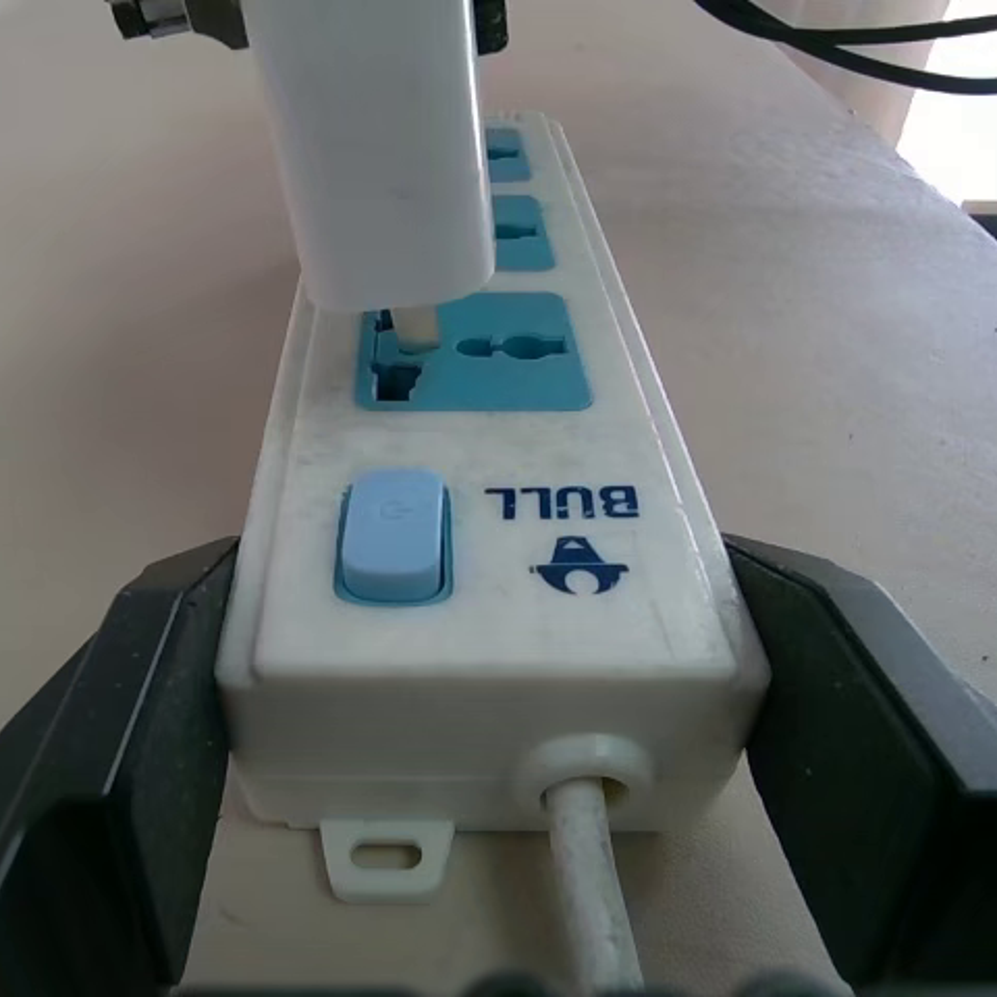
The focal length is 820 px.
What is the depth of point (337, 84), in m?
0.079
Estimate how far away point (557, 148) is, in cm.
18.9
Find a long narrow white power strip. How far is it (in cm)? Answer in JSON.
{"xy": [493, 605], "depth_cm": 8.6}
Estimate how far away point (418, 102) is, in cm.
8.1
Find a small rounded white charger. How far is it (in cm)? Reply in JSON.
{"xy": [374, 144], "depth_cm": 8.4}
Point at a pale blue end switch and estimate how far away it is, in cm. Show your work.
Location: (391, 539)
Edges: (338, 534), (446, 537)
Apparent size = √((446 - 338)² + (537 - 534)²) = 108 px
Real size ≈ 1.2 cm
Distance from the camera = focal length · real size / apparent size = 820 · 1.2 / 108 = 9.1 cm
